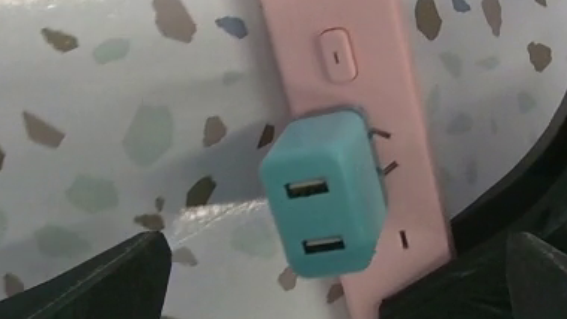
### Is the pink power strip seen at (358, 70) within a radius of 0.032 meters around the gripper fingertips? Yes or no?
no

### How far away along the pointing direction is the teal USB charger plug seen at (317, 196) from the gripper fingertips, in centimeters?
1.7

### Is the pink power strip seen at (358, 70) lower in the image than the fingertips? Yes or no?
no

